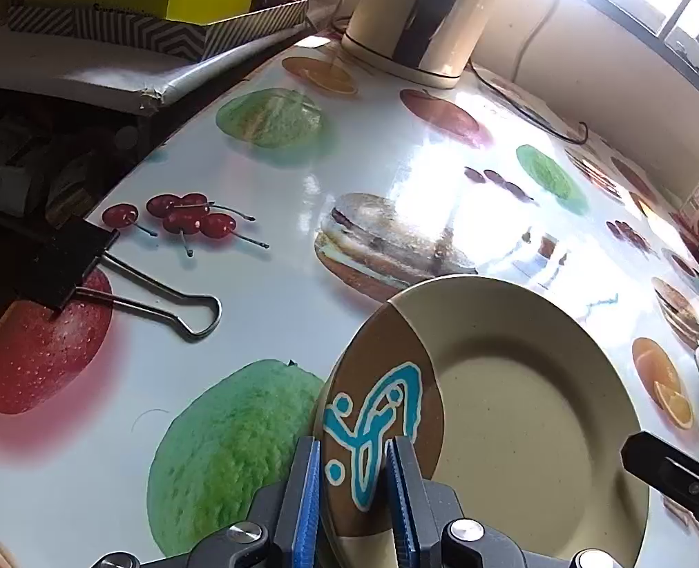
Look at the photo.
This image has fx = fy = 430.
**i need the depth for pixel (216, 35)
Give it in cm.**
32.4 centimetres

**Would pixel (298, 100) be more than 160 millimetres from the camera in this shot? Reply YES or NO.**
YES

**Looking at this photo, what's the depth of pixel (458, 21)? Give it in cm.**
37.2 centimetres

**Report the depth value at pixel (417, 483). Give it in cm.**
9.1 centimetres

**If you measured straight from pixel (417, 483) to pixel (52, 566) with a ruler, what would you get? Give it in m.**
0.122 metres

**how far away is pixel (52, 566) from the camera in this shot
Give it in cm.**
9.0 centimetres

